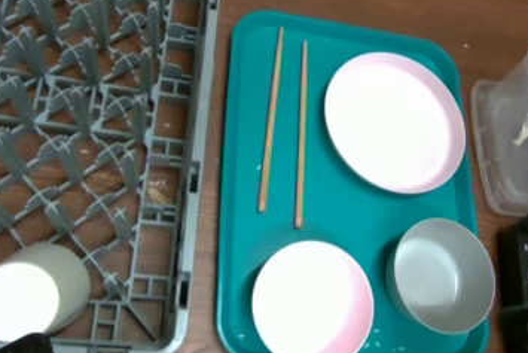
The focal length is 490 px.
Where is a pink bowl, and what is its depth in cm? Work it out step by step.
Pixel: (313, 300)
Opposite edges: (253, 306), (372, 306)
Span in the image = 372 - 253 = 119 px
Physical span ≈ 11.6 cm
Depth = focal length × physical span / span in the image = 490 × 11.6 / 119 = 47.8 cm
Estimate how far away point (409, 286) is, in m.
0.534
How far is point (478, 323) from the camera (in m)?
0.502
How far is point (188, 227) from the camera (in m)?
0.395
